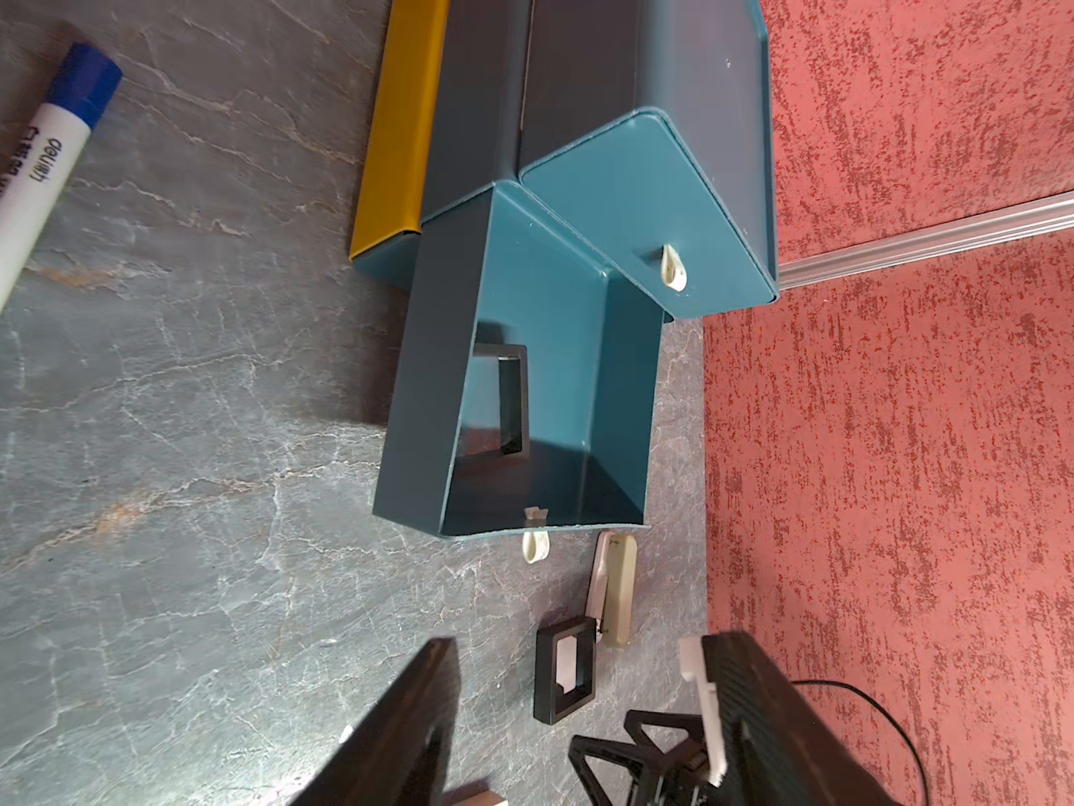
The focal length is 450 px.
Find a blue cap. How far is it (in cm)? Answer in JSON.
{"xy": [85, 82], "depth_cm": 19.4}
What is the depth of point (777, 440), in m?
0.789
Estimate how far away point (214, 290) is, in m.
0.238
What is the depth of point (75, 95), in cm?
19.1
